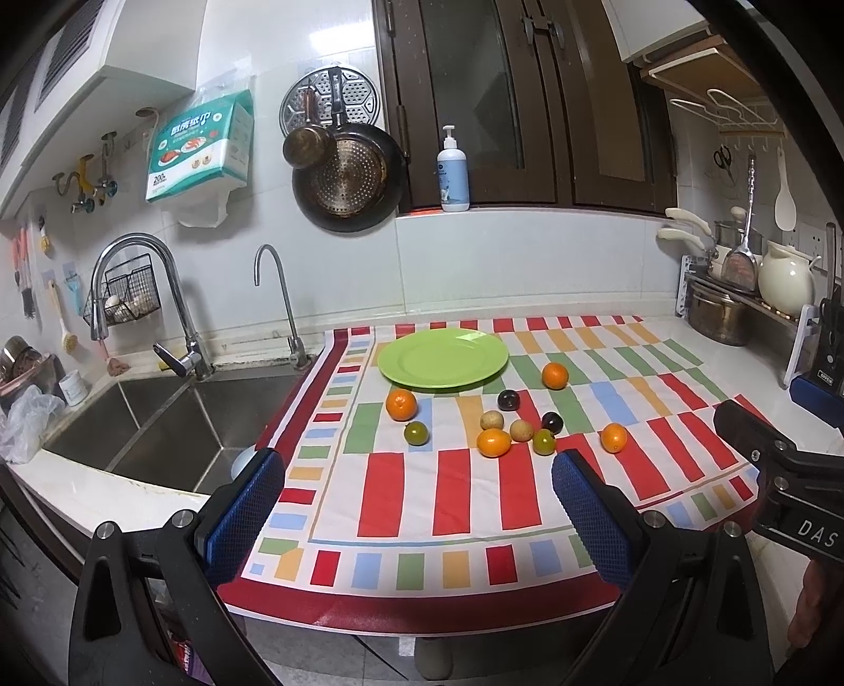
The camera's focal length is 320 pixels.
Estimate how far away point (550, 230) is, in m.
0.605
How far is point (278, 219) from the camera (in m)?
0.594
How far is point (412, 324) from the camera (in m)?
0.682
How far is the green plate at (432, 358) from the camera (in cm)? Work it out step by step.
Actual span ~ 21.7 cm
Edge pixels: (378, 364), (508, 353)
Span in the image = sqrt((508 - 378)**2 + (364 - 353)**2) = 130 px
Distance = focal length * actual span / span in the image = 320 * 21.7 / 130 = 53.4 cm
